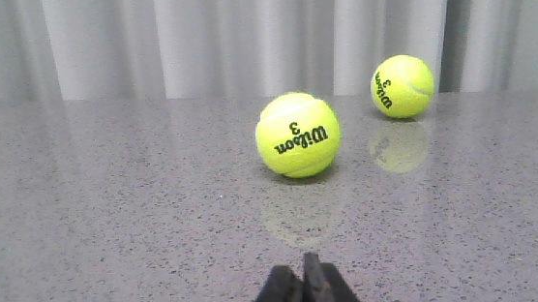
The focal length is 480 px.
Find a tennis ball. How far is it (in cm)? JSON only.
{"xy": [296, 132], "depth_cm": 33.7}
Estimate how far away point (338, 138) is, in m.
0.360
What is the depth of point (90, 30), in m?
0.580
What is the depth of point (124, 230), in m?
0.308
